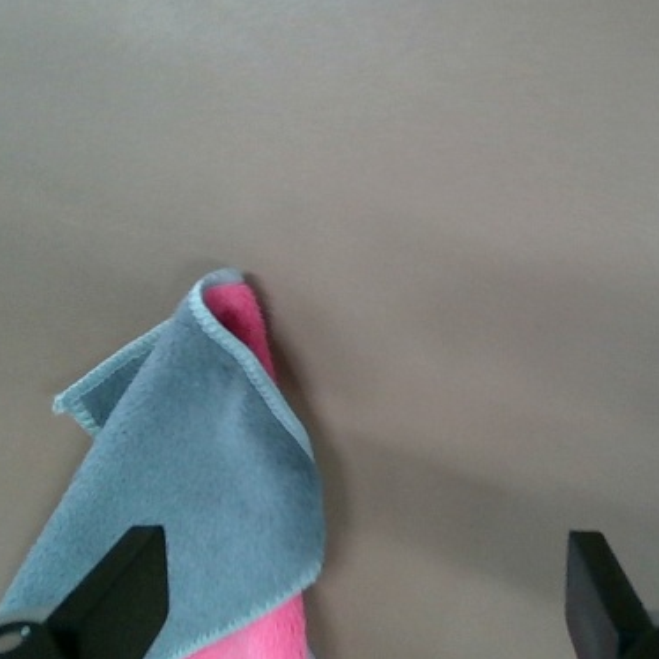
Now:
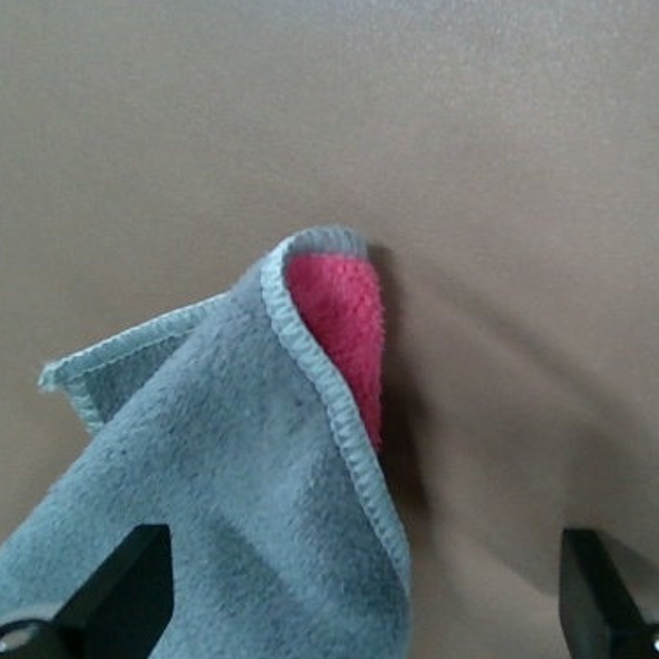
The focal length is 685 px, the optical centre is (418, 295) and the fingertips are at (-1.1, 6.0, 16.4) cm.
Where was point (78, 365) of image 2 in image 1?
[75, 392]
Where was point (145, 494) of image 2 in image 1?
[142, 455]
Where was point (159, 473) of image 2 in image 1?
[149, 438]
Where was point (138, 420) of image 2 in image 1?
[130, 409]
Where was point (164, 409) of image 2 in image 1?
[147, 396]
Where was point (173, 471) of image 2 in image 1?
[158, 435]
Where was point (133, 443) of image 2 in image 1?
[129, 424]
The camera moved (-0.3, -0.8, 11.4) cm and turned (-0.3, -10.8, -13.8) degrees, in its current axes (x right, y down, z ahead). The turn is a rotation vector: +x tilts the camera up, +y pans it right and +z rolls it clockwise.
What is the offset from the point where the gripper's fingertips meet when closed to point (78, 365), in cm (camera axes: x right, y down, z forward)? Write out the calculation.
Match in image 1: (75, 392)
Lens distortion: small
Without the rotation = (75, 392) rotated by (0.3, 10.8, 13.8) degrees = (212, 318)
Disparity in x = 212 − 78 = 134 px
Pixels from centre = 212 − 418 = -206 px
Depth = (focal length × move right − pixels from centre × move ahead) / disparity = (685 × (-0.3) − (-206) × 11.4) / 134 = (-205.5 − (-2348.4)) / 134 = 2142.9 / 134 = 16.0 cm
Right of the camera = (x − centre x) × depth / focal length = (78 − 418) × 16.0 / 685 = -7.9 cm
Down from the camera = (y − centre y) × depth / focal length = (365 − 295) × 16.0 / 685 = 1.6 cm
Offset = (right, down, depth) − fingertips = (-7.9, 1.6, 16.0) − (-1.1, 6.0, 16.4) = (-6.8, -4.4, -0.4) cm
Would closing now pinch that exact spot? no
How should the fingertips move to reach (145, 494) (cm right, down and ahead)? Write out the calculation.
Match in image 1: (142, 455)
Lens distortion: small
Without the rotation = (142, 455) rotated by (0.3, 10.8, 13.8) degrees = (255, 391)
Disparity in x = 255 − 145 = 110 px
Pixels from centre = 255 − 418 = -163 px
Depth = (focal length × move right − pixels from centre × move ahead) / disparity = (685 × (-0.3) − (-163) × 11.4) / 110 = (-205.5 − (-1858.2)) / 110 = 1652.7 / 110 = 15.0 cm
Right of the camera = (x − centre x) × depth / focal length = (145 − 418) × 15.0 / 685 = -6.0 cm
Down from the camera = (y − centre y) × depth / focal length = (494 − 295) × 15.0 / 685 = 4.4 cm
Offset = (right, down, depth) − fingertips = (-6.0, 4.4, 15.0) − (-1.1, 6.0, 16.4) = (-4.9, -1.6, -1.4) cm
Would closing now pinch that exact spot? maybe
